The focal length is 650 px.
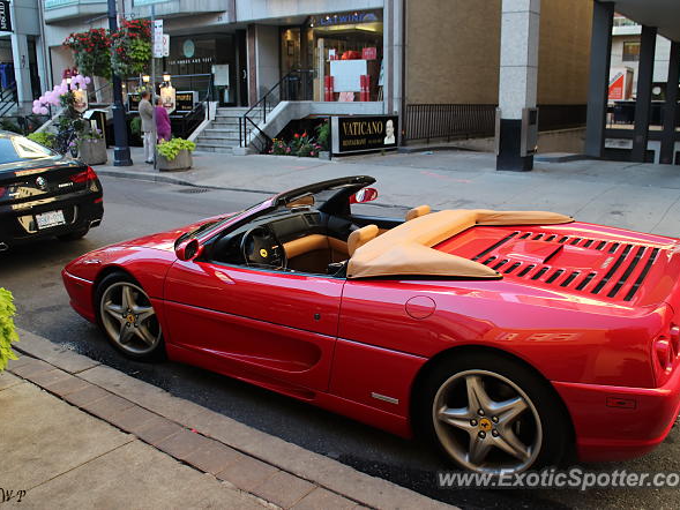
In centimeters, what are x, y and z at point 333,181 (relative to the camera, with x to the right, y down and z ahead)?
(-5, -49, 438)

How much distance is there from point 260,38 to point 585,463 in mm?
22324

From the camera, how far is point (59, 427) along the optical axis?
3.38 meters

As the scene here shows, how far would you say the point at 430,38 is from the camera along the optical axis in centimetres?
2061

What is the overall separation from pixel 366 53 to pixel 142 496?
19.7m

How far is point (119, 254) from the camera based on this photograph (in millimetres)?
4582

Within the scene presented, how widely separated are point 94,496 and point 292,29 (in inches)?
899

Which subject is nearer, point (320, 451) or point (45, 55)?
point (320, 451)

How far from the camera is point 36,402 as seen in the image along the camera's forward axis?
369 centimetres

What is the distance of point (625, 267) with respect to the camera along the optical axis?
3329 millimetres

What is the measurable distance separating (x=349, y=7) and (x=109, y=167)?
356 inches

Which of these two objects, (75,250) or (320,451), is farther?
(75,250)

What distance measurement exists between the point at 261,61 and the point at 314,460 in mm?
21906

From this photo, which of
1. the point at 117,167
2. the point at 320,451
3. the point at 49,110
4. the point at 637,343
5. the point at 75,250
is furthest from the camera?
the point at 49,110

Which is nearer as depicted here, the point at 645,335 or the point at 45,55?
the point at 645,335

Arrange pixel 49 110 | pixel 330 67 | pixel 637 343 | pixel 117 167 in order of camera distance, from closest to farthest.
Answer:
pixel 637 343
pixel 117 167
pixel 330 67
pixel 49 110

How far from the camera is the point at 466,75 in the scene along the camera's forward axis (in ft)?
74.7

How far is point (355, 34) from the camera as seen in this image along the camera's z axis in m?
21.2

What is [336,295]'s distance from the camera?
3291 mm

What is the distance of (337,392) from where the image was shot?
3.37 metres

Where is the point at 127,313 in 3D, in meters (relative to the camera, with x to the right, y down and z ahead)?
(-1.47, 0.40, 4.50)

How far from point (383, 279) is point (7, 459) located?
1988 millimetres

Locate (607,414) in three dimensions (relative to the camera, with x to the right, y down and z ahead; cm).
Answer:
(110, 66, 265)
